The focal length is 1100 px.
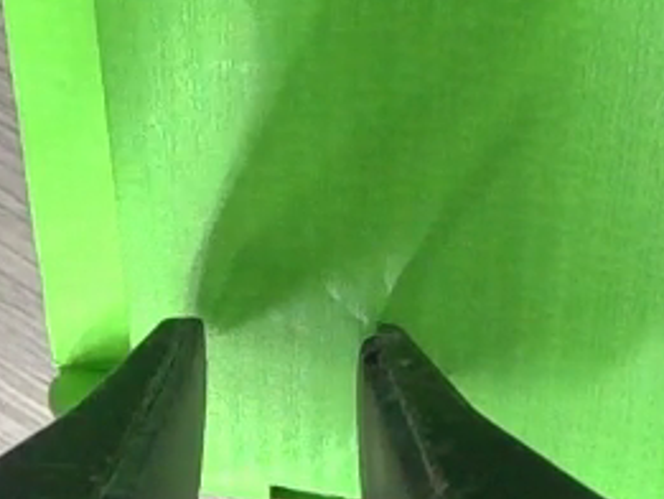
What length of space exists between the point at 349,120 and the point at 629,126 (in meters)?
0.03

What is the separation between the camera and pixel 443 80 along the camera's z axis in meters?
0.13

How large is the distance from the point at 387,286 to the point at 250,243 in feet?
0.06

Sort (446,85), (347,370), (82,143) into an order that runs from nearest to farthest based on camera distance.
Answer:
(446,85) → (347,370) → (82,143)

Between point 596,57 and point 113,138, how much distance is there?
0.199 ft

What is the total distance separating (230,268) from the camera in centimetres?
14.5

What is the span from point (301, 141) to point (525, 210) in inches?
1.12

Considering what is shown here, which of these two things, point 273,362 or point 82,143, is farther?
point 82,143

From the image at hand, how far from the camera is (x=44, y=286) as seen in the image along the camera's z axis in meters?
0.19

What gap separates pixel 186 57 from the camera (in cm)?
13.3

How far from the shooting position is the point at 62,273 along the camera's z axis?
0.607 ft

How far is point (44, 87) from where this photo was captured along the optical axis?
16.8 cm

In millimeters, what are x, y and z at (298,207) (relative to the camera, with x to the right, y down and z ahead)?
(-4, -5, 140)

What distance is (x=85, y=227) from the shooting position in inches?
7.04

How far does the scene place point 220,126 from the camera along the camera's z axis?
136 millimetres

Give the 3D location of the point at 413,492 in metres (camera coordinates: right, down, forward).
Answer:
(0.006, 0.019, 0.089)

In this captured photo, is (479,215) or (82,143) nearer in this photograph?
(479,215)

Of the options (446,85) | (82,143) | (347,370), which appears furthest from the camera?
(82,143)

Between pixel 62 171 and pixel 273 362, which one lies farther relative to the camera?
pixel 62 171

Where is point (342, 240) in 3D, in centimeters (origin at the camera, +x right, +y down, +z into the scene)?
(0.1, -0.1, 14.1)

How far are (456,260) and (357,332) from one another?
0.02 meters

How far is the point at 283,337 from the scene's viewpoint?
148 mm
